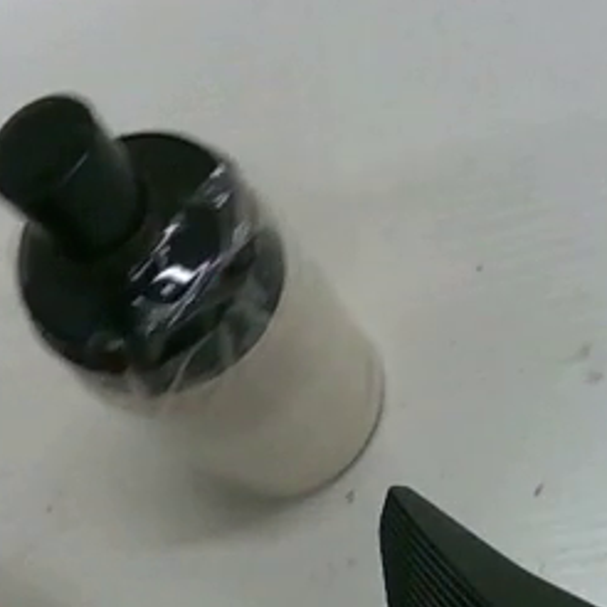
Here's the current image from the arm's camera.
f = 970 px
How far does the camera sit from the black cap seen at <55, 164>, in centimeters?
17.9 centimeters
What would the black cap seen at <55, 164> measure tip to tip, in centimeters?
3.2 centimeters
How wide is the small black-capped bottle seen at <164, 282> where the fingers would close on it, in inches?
2.1 inches
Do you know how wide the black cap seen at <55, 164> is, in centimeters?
2.2 centimeters
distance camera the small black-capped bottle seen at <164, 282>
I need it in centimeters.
19.8 centimeters
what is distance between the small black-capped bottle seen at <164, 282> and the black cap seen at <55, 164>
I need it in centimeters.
3.4 centimeters
